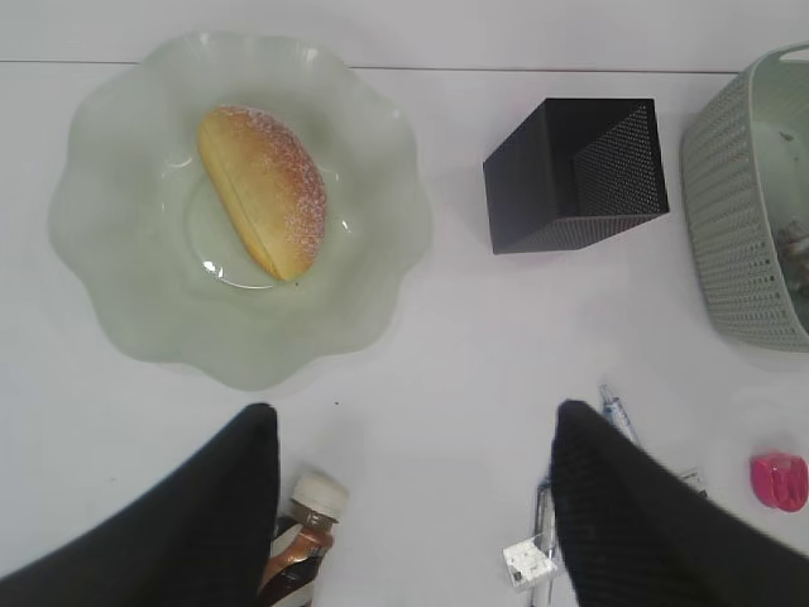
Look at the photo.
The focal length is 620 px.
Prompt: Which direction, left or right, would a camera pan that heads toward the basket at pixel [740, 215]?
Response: Right.

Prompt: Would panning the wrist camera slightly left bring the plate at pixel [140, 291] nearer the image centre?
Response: Yes.

